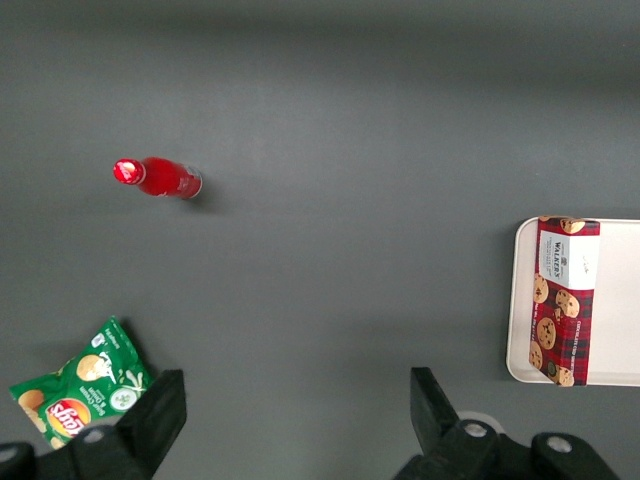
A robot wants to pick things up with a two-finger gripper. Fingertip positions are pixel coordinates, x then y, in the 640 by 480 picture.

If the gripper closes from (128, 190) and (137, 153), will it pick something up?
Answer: Yes

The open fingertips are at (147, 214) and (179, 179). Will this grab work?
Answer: No

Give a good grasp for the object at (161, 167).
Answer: [[143, 195], [148, 153]]

